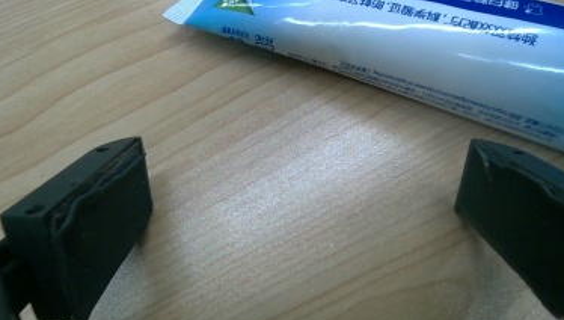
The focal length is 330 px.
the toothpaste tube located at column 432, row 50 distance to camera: 91 millimeters
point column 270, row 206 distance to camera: 100 millimeters
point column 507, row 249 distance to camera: 70 millimeters
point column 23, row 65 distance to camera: 118 millimeters
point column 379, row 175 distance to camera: 104 millimeters
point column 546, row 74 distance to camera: 84 millimeters
